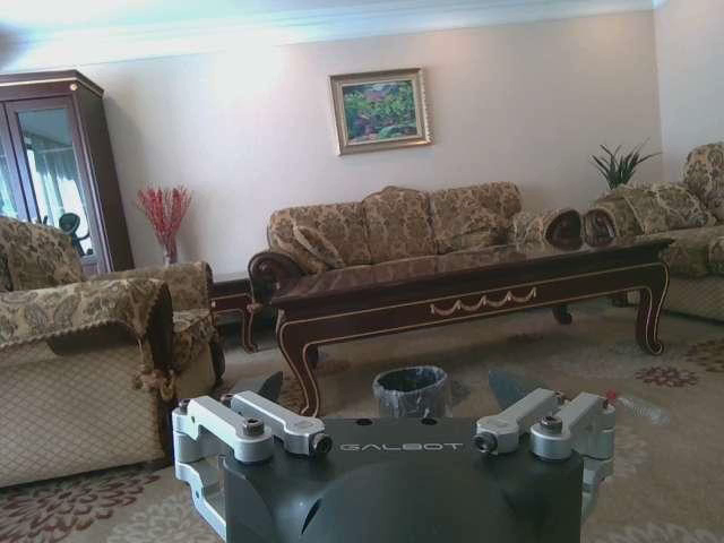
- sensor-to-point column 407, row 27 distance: 3.66 m
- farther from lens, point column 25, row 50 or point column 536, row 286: Point column 25, row 50
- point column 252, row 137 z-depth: 3.59 m
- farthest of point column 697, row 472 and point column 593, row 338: Point column 593, row 338
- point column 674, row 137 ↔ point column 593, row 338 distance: 2.69 m
